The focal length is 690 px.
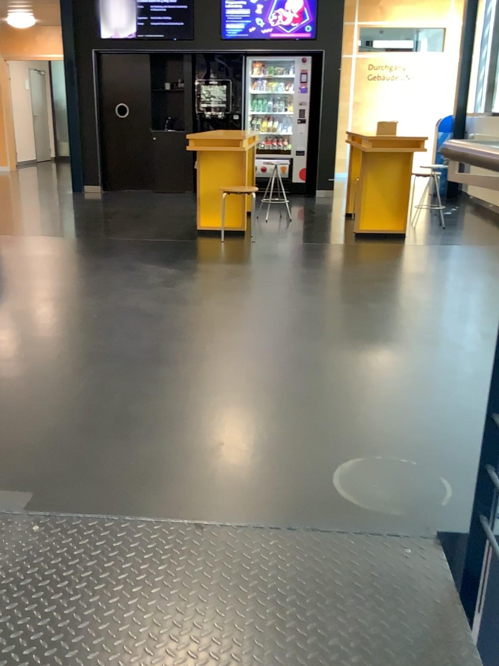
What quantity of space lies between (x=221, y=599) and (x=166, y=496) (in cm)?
48

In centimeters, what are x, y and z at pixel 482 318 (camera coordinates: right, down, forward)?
(125, -8, 373)

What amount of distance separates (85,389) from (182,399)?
0.41 metres

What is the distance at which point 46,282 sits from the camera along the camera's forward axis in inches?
175

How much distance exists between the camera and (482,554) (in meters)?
1.68

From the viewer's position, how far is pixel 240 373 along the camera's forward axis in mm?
2957

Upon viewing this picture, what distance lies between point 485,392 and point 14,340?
240cm

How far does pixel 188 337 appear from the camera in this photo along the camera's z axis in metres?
3.41

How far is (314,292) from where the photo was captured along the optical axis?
430cm

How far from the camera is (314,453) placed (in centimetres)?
226

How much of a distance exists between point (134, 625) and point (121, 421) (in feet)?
3.48

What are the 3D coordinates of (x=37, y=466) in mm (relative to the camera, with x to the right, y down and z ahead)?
(-665, 420, 2127)

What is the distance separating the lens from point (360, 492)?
80.1 inches

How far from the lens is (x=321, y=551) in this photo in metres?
1.75

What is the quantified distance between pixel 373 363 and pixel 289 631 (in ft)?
5.84

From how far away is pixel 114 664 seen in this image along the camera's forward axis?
1.36 m

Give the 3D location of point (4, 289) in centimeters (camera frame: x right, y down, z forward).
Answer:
(-154, -28, 429)

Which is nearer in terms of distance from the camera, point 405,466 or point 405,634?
point 405,634

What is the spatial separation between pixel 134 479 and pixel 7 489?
1.21 feet
